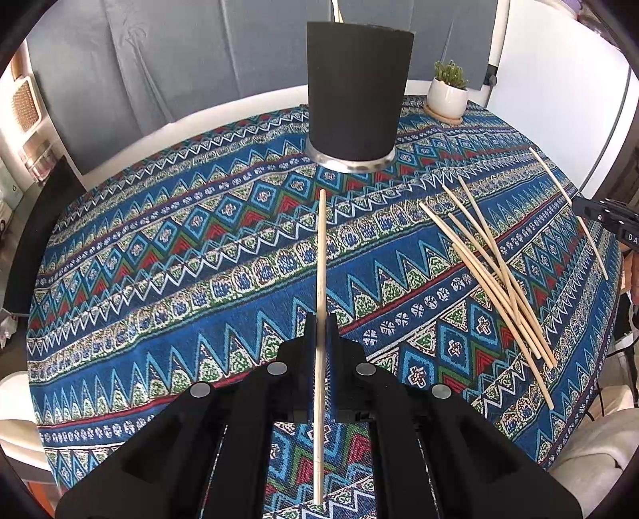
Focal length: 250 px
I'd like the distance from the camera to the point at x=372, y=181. 0.254 metres.
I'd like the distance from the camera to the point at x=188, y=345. 0.157 metres.
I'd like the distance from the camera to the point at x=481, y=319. 0.164 metres.
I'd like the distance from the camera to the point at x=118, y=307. 0.170 metres.
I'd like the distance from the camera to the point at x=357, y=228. 0.214 metres.
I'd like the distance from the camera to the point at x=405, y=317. 0.171 metres.
